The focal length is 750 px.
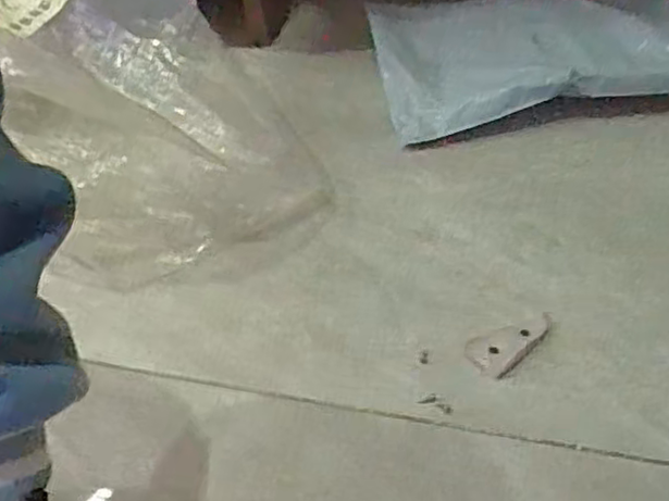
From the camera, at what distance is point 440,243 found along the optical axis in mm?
543

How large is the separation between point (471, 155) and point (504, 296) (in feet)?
0.50

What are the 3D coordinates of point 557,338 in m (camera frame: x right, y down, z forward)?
(0.141, 0.056, 0.472)

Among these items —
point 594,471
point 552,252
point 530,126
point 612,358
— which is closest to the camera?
point 594,471

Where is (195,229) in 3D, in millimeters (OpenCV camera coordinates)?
(-104, -16, 570)

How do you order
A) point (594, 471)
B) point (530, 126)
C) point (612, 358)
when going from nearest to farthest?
1. point (594, 471)
2. point (612, 358)
3. point (530, 126)

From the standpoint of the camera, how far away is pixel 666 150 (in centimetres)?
60.3

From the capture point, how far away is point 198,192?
598 millimetres

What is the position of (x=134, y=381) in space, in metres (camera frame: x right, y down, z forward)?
(-0.126, 0.083, 0.481)

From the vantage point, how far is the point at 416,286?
1.689ft

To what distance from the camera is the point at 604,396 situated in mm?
448

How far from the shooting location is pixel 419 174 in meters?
0.60

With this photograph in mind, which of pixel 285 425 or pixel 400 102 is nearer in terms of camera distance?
pixel 285 425

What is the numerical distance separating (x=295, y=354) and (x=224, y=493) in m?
0.10

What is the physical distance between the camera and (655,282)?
50.6cm

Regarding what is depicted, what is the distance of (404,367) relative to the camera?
473 millimetres

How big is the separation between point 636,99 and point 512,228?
179mm

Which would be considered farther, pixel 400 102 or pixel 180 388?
pixel 400 102

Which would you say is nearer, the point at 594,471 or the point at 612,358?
the point at 594,471

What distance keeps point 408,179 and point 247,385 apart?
218mm

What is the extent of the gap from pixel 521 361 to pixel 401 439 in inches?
3.52

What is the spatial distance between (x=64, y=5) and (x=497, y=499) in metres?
0.51

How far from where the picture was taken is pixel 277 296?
1.724ft
